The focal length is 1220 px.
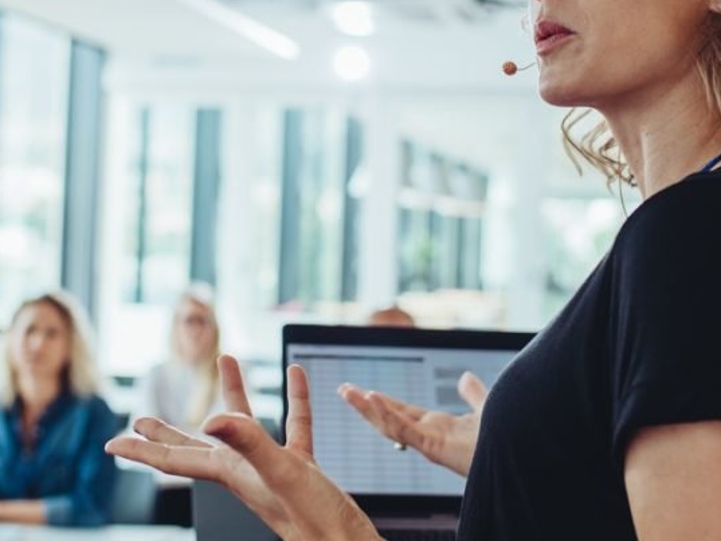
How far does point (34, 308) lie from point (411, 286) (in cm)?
664

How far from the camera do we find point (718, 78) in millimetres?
918

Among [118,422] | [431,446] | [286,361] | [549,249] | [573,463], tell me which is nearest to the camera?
[573,463]

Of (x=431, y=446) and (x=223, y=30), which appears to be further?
(x=223, y=30)

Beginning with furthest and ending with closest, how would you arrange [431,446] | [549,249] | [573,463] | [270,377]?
1. [549,249]
2. [270,377]
3. [431,446]
4. [573,463]

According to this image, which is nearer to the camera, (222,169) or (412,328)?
(412,328)

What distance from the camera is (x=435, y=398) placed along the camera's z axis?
1644 mm

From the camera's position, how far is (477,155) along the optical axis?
34.1 ft

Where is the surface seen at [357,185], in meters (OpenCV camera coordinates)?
(-0.02, -0.74, 10.66)

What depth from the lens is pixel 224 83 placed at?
416 inches

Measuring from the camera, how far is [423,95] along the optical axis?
34.0 ft

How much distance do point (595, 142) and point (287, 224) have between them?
31.7ft

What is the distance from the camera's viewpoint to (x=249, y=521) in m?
1.55

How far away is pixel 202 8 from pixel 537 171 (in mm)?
3335

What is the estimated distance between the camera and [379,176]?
1030 cm

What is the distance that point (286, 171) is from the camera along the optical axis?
35.8 feet

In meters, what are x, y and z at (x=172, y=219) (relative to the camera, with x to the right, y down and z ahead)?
(-1.66, -0.45, 10.78)

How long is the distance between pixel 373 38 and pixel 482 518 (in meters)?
7.86

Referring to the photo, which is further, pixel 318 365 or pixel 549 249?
pixel 549 249

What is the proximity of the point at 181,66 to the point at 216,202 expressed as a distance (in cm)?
126

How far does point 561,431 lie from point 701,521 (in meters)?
0.14

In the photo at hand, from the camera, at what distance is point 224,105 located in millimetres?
10711

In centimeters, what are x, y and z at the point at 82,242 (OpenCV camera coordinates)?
(-230, -24, 1015)
